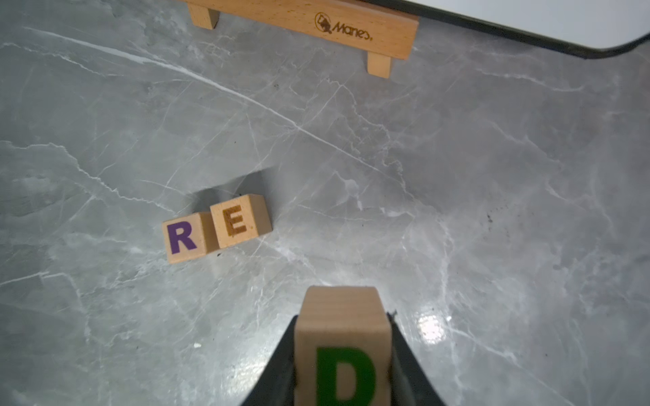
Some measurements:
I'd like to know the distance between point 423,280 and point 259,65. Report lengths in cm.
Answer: 21.7 cm
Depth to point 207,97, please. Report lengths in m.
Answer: 0.197 m
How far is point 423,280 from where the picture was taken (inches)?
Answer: 7.2 in
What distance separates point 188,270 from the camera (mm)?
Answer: 192 mm
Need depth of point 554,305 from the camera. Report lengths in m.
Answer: 0.177 m
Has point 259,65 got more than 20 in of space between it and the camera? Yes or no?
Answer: no
